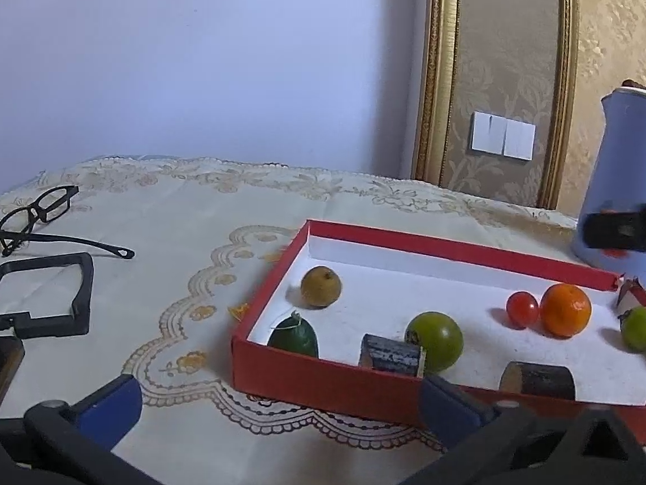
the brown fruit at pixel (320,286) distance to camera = 28.4 cm.
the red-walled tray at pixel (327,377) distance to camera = 19.2 cm.
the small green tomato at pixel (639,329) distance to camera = 24.0 cm.
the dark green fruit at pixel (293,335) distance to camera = 20.7 cm.
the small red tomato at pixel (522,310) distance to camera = 27.4 cm.
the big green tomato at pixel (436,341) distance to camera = 21.8 cm.
